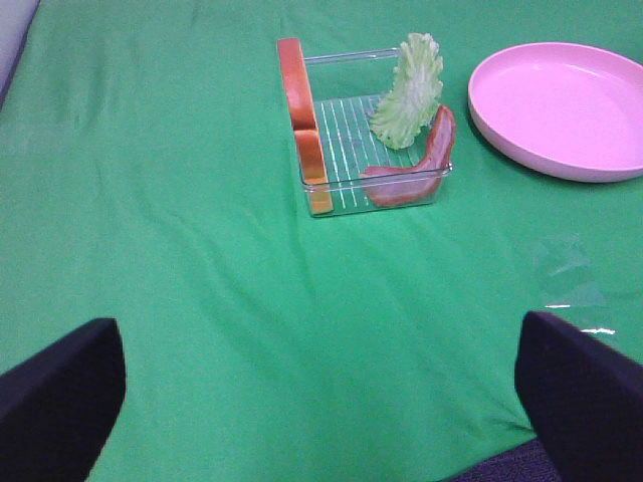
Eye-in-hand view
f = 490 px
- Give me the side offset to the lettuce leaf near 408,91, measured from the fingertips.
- 9.3 centimeters right
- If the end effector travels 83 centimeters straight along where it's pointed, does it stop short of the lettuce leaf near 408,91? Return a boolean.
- false
